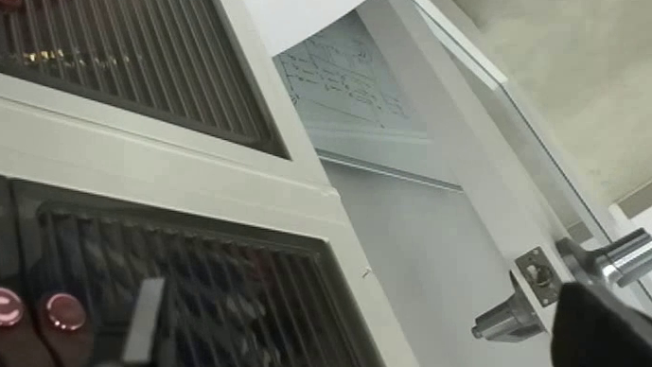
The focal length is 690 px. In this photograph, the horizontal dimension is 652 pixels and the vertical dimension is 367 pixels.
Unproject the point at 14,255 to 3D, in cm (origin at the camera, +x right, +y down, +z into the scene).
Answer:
(-12.2, 2.8, 25.9)

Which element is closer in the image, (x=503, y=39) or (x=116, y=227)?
(x=116, y=227)

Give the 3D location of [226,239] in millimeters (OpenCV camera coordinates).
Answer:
(-52, 29, 358)

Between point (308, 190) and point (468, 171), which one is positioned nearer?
point (308, 190)

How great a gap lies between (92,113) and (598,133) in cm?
270.9

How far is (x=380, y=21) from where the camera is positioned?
93.2cm

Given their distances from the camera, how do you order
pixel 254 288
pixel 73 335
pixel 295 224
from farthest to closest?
pixel 295 224 > pixel 254 288 > pixel 73 335

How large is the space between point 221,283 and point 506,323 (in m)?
0.515

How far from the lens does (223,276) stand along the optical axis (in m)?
0.341

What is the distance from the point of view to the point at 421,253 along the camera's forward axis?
1.216 metres

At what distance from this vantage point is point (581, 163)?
2964mm

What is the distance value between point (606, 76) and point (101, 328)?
244.3 cm

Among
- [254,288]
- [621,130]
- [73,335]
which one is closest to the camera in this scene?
[73,335]

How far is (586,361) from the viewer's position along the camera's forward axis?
0.506 ft

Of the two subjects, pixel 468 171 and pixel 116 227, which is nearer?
pixel 116 227

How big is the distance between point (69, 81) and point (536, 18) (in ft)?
6.208

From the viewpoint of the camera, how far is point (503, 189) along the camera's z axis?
0.782m

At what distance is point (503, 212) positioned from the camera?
778mm

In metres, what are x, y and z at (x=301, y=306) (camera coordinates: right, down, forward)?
(-0.013, 0.066, 0.367)

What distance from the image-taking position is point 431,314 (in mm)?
1090

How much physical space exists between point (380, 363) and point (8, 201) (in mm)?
203

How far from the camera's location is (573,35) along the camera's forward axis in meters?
2.199

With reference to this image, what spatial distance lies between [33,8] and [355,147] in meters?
0.945
